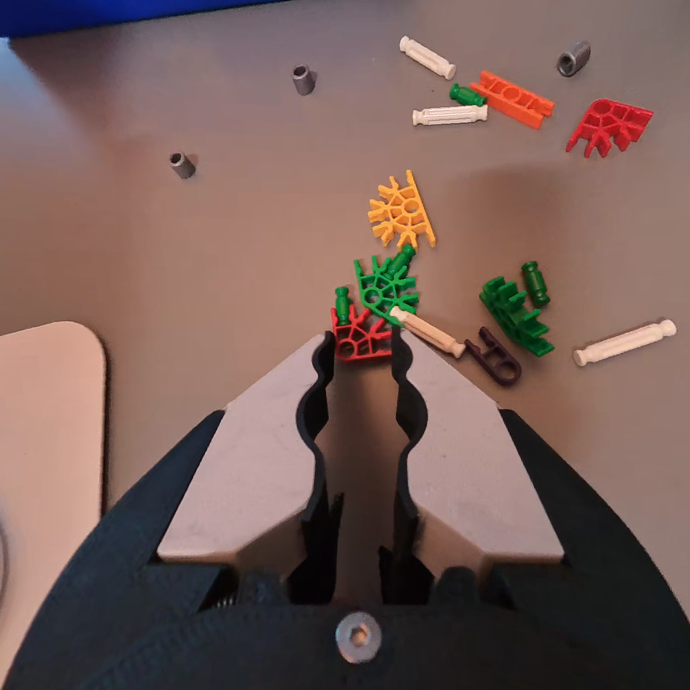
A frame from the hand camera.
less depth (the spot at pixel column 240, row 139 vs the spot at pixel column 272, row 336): the spot at pixel column 272, row 336
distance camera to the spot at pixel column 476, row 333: 5.9 inches
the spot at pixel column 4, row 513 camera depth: 6.7 inches
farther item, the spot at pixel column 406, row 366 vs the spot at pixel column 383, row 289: the spot at pixel column 383, row 289
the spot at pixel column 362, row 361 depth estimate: 6.2 inches
